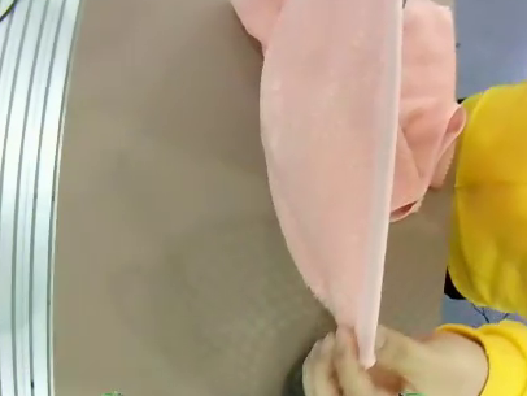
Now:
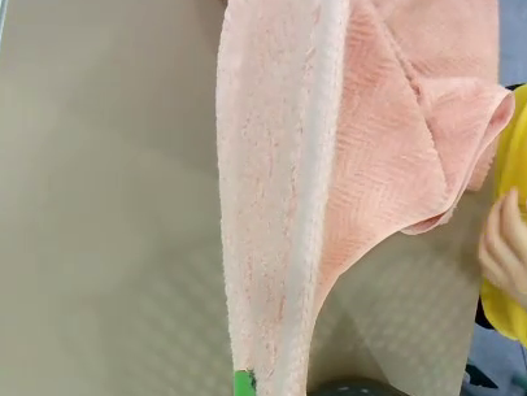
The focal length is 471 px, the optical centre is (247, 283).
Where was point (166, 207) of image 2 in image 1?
[203, 196]
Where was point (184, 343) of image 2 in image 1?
[216, 305]
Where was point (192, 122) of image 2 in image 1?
[223, 133]
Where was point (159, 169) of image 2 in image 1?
[198, 168]
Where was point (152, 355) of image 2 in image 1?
[189, 315]
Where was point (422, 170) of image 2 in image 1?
[397, 169]
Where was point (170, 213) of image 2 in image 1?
[206, 202]
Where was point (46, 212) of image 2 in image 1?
[108, 198]
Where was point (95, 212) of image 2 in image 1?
[148, 199]
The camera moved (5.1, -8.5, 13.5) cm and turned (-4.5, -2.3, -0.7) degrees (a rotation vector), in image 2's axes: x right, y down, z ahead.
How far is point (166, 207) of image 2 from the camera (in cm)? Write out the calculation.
In image 1: (203, 196)
Lens distortion: small
Corrected for the turn = (203, 196) rotated by (4.5, 2.3, 0.7) degrees = (223, 157)
Shift in x = 223 - 166 = 57 px
Pixels from centre = 223 - 247 = -24 px
Depth = (focal length × move right - pixels from centre × move ahead) / shift = (471 × 5.1 - (-24) × 13.5) / 57 = (2402.1 - (-324)) / 57 = 2726.1 / 57 = 47.8 cm
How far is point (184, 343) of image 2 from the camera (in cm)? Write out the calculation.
In image 1: (216, 305)
Lens distortion: small
Corrected for the turn = (216, 305) rotated by (4.5, 2.3, 0.7) degrees = (235, 268)
Shift in y = 268 - 343 = -75 px
Pixels from centre = 268 - 283 = -15 px
Depth = (focal length × move down - pixels from centre × move ahead) / shift = (471 × (-8.5) - (-15) × 13.5) / (-75) = (-4003.5 - (-202.5)) / (-75) = -3801 / (-75) = 50.7 cm
